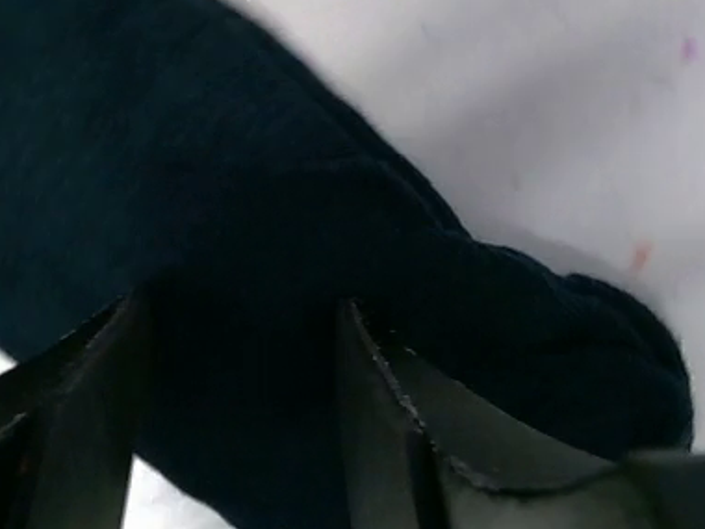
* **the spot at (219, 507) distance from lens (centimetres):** 16.1
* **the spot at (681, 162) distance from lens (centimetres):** 15.0
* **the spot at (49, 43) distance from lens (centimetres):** 13.5
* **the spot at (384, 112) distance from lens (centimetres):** 14.5
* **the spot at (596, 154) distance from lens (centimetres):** 14.9
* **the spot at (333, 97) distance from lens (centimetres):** 14.3
